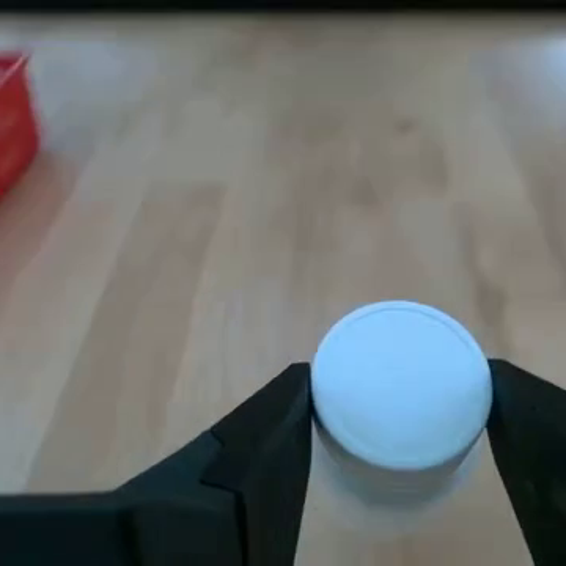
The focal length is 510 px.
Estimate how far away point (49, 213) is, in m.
0.298
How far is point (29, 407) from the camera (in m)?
0.212
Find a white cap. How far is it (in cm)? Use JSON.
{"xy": [401, 412], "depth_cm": 9.2}
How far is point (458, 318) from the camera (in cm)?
24.4
